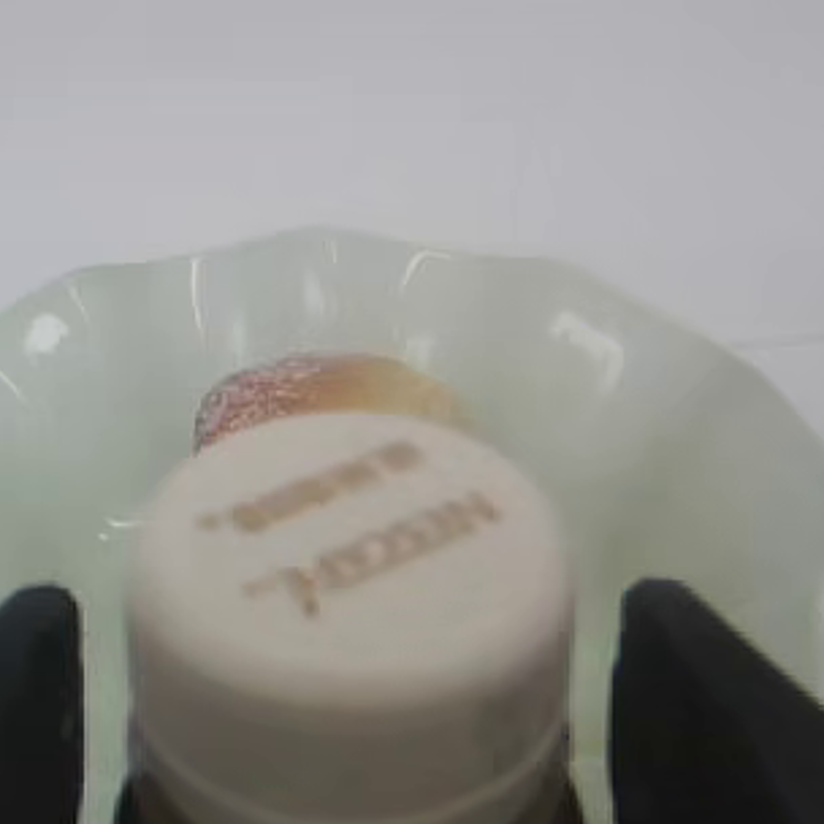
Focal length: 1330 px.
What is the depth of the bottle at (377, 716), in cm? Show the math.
Physical span ≈ 2.8 cm
Endpoints: (134, 716), (565, 716)
Span in the image = 565 − 134 = 431 px
Depth = focal length × physical span / span in the image = 1330 × 2.8 / 431 = 8.6 cm
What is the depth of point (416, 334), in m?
0.366
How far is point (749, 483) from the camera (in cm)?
30.0
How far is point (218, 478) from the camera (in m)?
0.096
